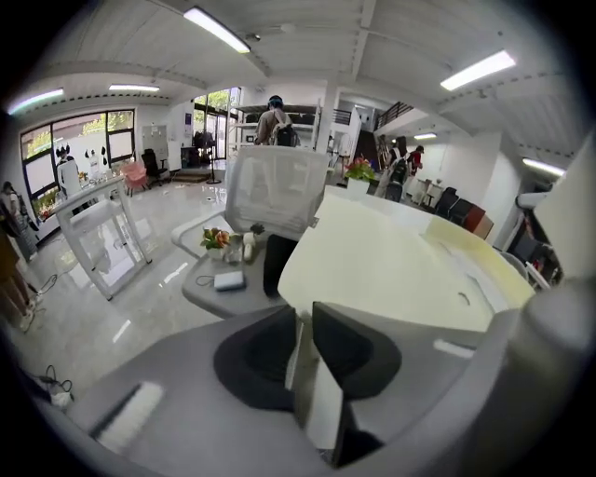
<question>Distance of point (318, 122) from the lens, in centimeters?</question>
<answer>~253.7 cm</answer>
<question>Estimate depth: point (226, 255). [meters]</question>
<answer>~0.578 m</answer>
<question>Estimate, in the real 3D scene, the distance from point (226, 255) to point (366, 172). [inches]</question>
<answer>~26.0 in</answer>
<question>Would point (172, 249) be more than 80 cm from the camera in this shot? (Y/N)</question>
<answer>Y</answer>
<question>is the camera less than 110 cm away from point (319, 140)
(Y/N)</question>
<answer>N</answer>
